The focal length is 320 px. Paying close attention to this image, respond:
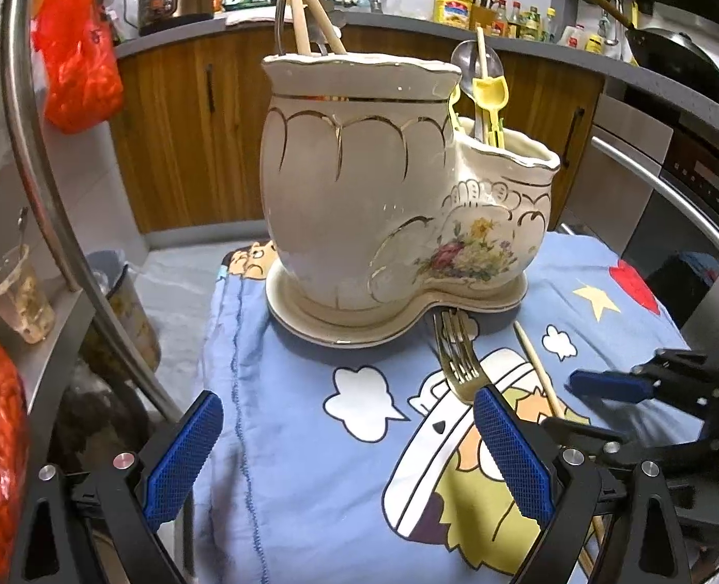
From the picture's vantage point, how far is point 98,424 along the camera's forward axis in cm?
40.4

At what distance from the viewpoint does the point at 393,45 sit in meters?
0.706

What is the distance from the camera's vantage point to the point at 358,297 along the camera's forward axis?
0.154 meters

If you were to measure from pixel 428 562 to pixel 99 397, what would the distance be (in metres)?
0.606

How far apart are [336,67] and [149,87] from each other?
3.201 feet

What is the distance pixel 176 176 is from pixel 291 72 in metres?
1.007

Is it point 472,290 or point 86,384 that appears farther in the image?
point 86,384

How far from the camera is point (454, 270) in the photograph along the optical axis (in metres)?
0.173

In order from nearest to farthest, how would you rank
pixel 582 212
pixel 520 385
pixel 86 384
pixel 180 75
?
pixel 520 385 → pixel 86 384 → pixel 582 212 → pixel 180 75

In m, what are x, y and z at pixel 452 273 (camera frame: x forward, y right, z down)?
(0.177, 0.053, -0.011)

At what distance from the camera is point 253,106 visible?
775 mm

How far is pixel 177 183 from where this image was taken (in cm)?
88.2

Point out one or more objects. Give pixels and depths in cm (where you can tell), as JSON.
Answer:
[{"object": "steel handle", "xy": [39, 143]}, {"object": "cream ceramic utensil holder", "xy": [375, 211], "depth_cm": 11.6}, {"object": "plastic cup", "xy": [18, 293]}, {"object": "oven", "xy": [700, 190]}, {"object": "fork", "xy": [457, 360], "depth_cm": 18.5}, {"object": "blue cartoon cloth", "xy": [297, 479], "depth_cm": 12.6}]

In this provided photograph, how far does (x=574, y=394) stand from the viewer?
6.69 inches

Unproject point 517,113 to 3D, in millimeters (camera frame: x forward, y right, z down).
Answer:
(698, 435, -491)

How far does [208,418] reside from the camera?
9.5 cm

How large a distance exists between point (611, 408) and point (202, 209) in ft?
3.746

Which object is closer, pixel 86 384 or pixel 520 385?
pixel 520 385
